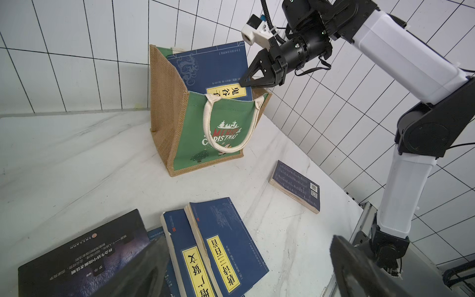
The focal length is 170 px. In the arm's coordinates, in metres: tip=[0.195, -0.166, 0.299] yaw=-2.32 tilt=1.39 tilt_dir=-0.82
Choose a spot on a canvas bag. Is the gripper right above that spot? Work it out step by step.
Canvas bag: at (231, 115)
Spot straight below the gripper: below the image
Gap right in the image ≈ 0.002 m
Gap up in the image ≈ 0.315 m
Image right, in the arm's axes = (cos(yaw), sin(yaw)) = (cos(-2.32), sin(-2.32)) = (-0.681, -0.732)
Image up, in the arm's axes = (-sin(yaw), cos(yaw)) = (0.732, -0.681)
Move = gap right · image right + gap up · image up = 0.002 · (-0.681, -0.732) + 0.315 · (0.732, -0.681) = (0.229, -0.216) m
New position = tip + move = (0.195, -0.166) + (0.229, -0.216) = (0.424, -0.382) m
Distance to move = √(0.229² + (-0.216)²) = 0.315 m
Lined up (within 0.02 m)? 0.315 ≥ 0.02, so no
